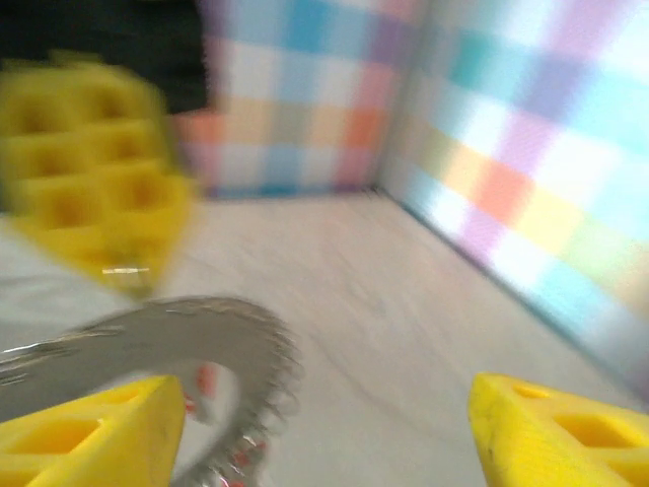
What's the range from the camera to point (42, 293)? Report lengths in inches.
17.2 inches
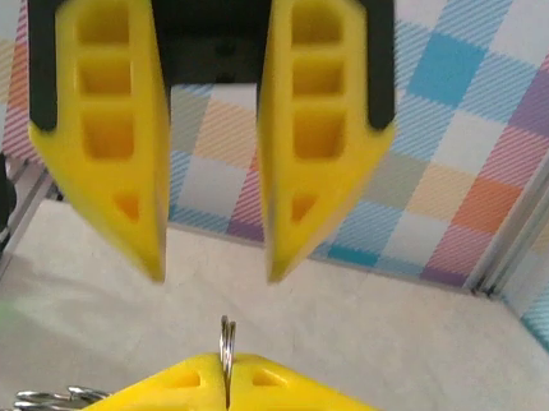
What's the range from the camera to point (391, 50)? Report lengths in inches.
4.3 inches
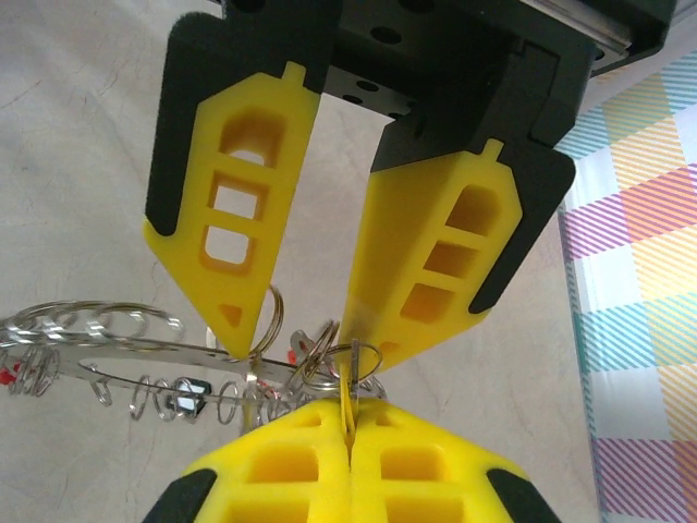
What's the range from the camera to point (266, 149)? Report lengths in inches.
3.4 inches
